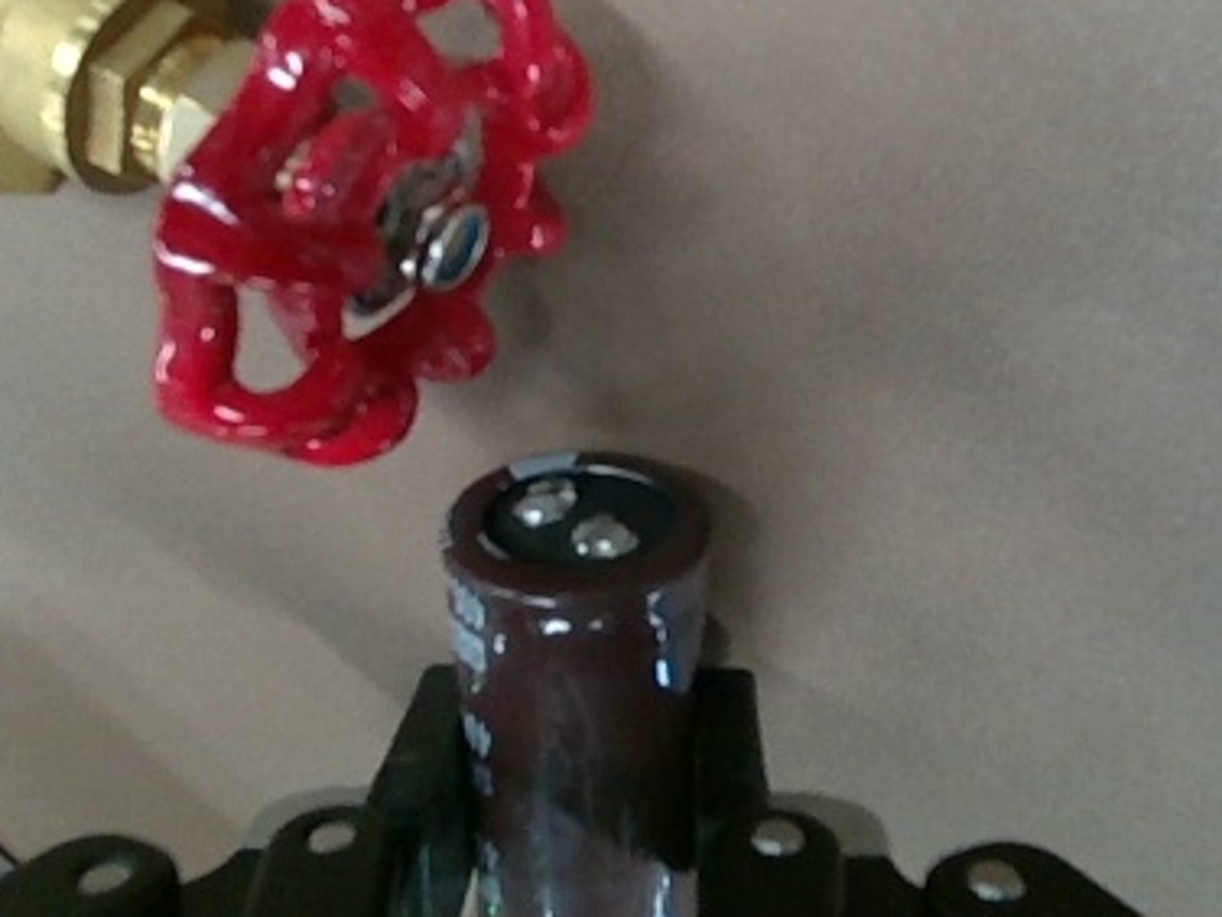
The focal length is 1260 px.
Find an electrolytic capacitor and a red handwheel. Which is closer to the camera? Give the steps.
Electrolytic capacitor: pixel (580, 704), depth ≈ 12.8 cm
Red handwheel: pixel (365, 232), depth ≈ 9.8 cm
Compare the depths: 9.8 < 12.8
Closer to the camera: red handwheel
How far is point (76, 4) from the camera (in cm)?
11.4
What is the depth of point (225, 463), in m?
0.16
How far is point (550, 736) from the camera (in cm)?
13.0
